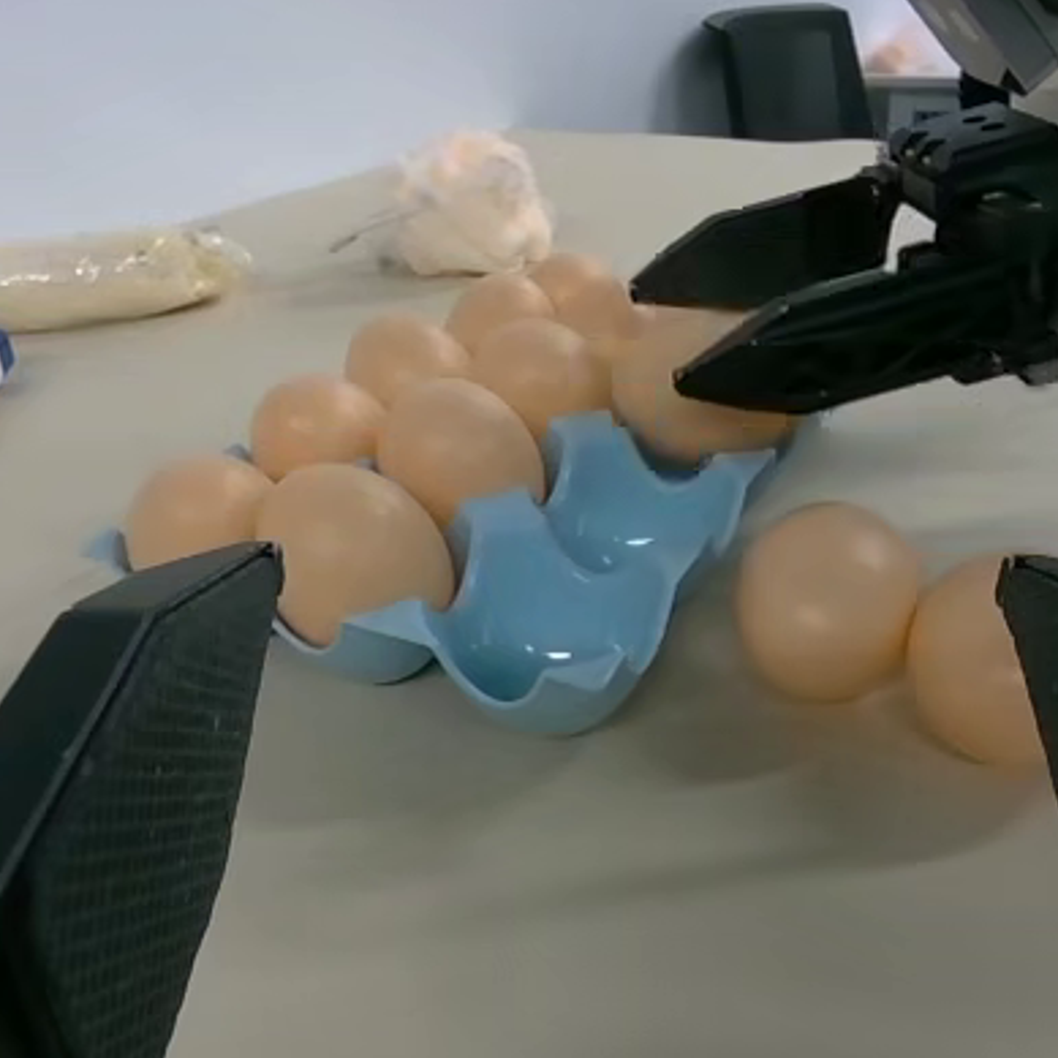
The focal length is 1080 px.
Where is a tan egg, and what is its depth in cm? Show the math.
Position in the image: (830, 575)
Endpoints: (826, 504), (826, 700)
Size in pixels = 700 - 504 = 196 px
Physical size ≈ 4.2 cm
Distance = focal length * physical size / size in pixels = 1080 * 4.2 / 196 = 23.1 cm
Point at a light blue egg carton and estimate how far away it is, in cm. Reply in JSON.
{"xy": [548, 637], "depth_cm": 22.8}
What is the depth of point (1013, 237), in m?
0.24
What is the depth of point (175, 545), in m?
0.25
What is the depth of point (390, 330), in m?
0.34
